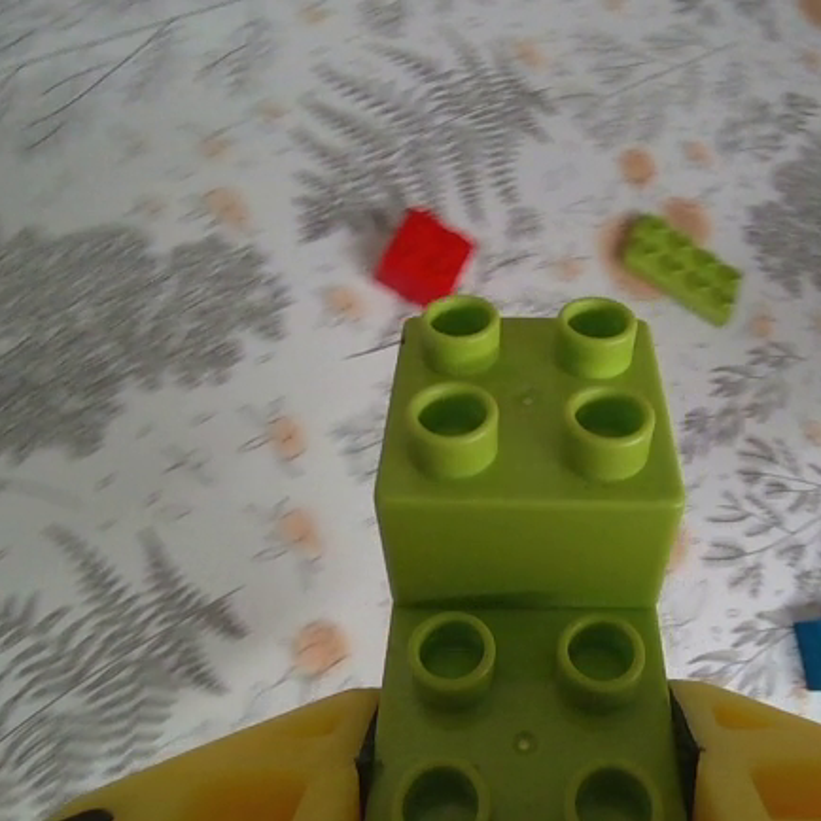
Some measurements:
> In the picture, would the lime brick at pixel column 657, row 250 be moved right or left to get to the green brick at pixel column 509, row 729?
left
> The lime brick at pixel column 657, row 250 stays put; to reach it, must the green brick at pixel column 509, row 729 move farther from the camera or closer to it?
farther
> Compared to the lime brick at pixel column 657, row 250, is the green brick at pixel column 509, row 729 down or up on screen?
down
